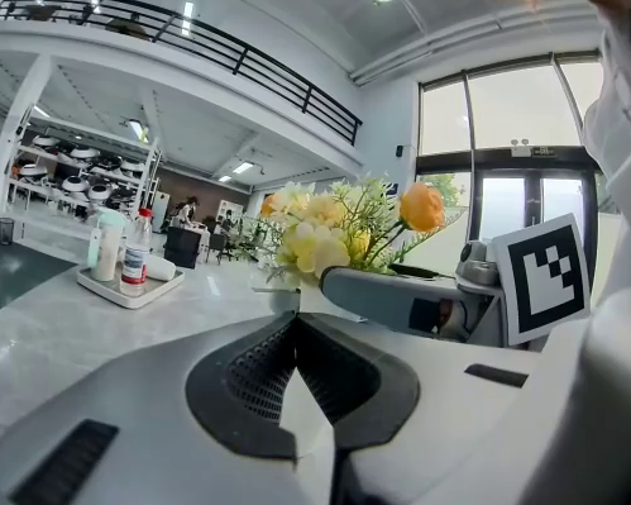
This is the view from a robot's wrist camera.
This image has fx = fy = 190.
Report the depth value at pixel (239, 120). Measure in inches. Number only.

125.6

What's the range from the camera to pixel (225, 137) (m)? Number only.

4.676

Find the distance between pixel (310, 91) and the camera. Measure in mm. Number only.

3881

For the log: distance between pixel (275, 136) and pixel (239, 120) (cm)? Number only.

84.9

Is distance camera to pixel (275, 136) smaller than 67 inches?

nope

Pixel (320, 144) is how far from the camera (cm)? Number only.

420.5

